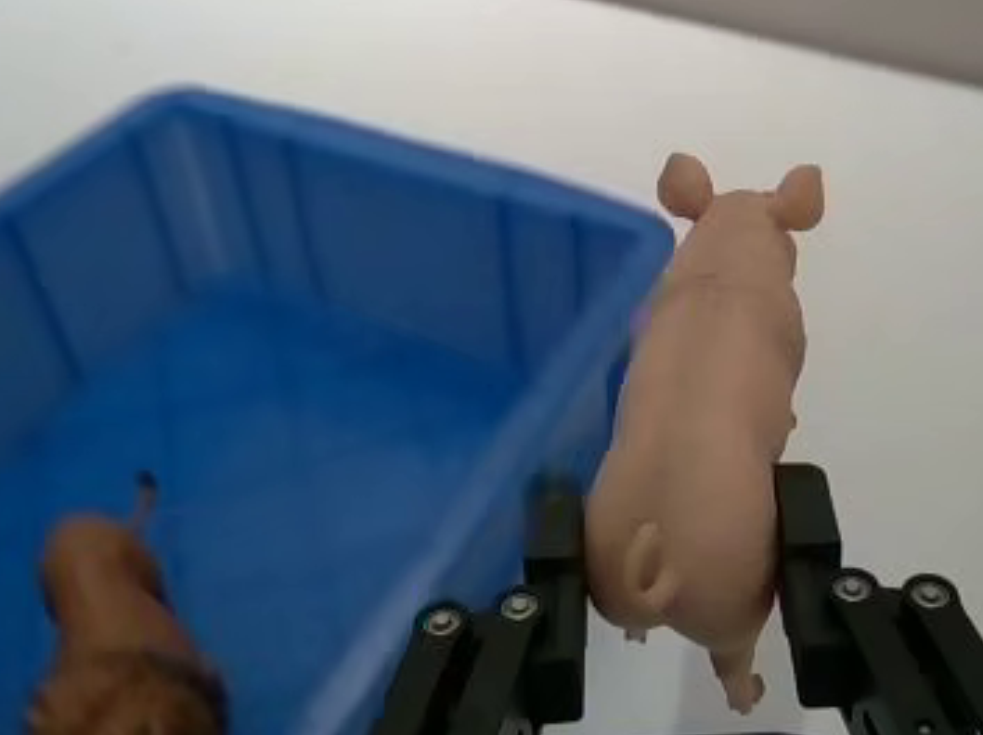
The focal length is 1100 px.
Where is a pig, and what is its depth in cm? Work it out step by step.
Location: (680, 513)
Edge pixels: (617, 418), (785, 439)
Apparent size = √((785 − 617)² + (439 − 418)²) = 169 px
Real size ≈ 2.7 cm
Distance from the camera = focal length × real size ÷ apparent size = 1100 × 2.7 ÷ 169 = 17.6 cm
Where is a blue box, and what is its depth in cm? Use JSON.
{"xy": [346, 332], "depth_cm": 35.7}
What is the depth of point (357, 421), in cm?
32.9
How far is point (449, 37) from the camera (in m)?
0.515
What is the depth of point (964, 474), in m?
0.323
